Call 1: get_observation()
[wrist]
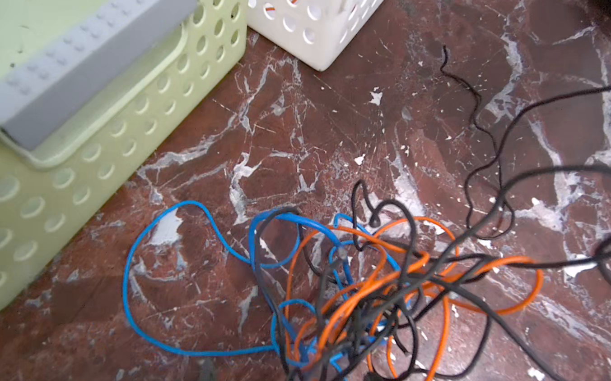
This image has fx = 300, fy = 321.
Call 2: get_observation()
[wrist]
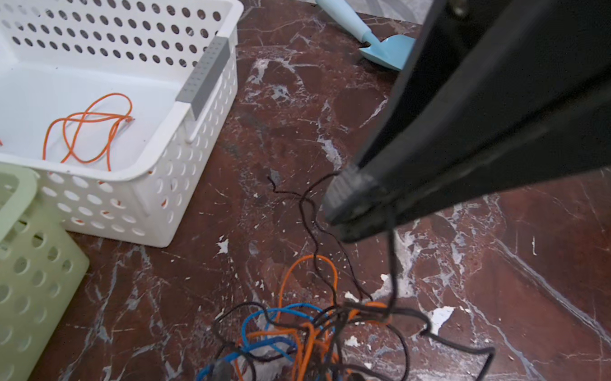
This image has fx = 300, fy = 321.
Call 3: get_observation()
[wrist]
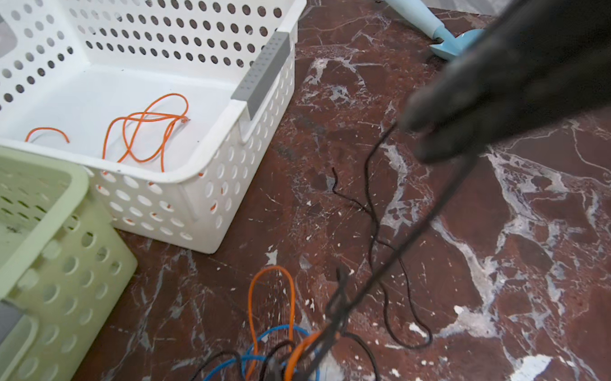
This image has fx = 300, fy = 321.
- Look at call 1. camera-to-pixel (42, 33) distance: 186 millimeters
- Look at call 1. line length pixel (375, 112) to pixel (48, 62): 176 millimeters
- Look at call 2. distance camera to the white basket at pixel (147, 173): 167 millimeters
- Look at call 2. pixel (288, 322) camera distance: 194 millimeters
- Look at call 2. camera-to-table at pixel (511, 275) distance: 229 millimeters
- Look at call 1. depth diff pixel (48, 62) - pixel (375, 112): -127 millimeters
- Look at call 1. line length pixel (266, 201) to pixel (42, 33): 171 millimeters
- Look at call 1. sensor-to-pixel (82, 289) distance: 134 millimeters
